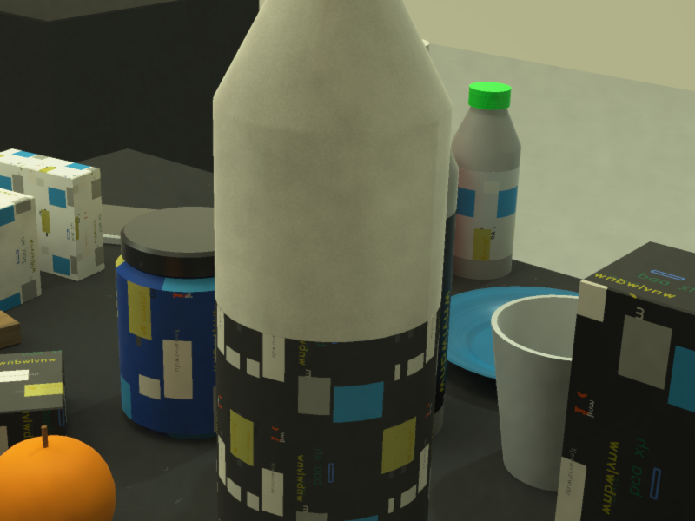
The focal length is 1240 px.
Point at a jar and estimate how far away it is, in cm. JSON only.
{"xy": [168, 321], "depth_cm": 65.2}
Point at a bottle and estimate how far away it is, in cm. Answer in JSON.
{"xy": [486, 184], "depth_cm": 88.5}
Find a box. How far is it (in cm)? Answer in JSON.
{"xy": [60, 210], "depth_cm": 87.3}
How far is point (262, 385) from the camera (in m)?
0.456
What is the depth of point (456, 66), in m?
5.678
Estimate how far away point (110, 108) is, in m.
2.652
